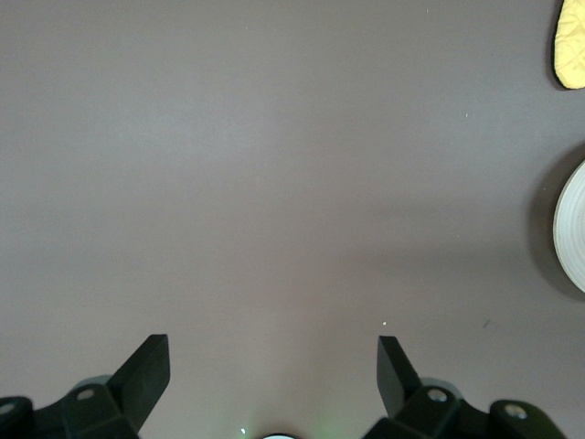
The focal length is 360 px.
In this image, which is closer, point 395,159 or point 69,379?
point 395,159

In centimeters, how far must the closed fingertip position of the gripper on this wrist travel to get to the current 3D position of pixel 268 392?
60.0

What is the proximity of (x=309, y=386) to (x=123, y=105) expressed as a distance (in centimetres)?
62.3

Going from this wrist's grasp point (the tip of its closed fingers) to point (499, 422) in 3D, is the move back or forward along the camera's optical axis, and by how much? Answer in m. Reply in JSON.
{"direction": "back", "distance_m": 0.071}

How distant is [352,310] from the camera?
2.165ft

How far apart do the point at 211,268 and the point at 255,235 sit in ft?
0.34

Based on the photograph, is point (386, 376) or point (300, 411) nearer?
point (386, 376)

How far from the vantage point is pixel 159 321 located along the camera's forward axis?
68.1 centimetres

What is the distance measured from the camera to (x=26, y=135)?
630mm

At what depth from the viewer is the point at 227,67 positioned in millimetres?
595

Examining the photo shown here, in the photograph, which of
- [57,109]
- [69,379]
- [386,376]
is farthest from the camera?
[69,379]

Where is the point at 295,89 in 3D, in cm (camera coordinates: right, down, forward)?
(0.1, -22.6, 59.6)

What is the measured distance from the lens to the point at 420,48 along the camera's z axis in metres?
0.58

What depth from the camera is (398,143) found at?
23.82 inches

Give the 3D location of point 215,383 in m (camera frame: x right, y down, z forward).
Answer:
(-0.159, 0.317, 0.699)

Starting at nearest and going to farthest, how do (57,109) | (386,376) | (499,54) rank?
(386,376) → (499,54) → (57,109)

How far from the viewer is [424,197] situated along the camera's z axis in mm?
619

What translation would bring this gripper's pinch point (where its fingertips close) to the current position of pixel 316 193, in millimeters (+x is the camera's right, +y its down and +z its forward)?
(48, -115, 460)

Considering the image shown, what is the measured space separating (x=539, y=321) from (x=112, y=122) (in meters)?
0.85

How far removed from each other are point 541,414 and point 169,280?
648mm

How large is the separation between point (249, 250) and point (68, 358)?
1.433ft

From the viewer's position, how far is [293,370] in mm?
687

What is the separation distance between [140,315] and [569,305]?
802 mm

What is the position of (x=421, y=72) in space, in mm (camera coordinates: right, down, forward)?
(210, -250, 584)

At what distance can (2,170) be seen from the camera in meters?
0.64

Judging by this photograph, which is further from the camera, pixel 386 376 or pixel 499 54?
pixel 499 54

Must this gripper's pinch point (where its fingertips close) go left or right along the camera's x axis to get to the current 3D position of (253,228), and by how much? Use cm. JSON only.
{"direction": "left", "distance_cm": 6.5}
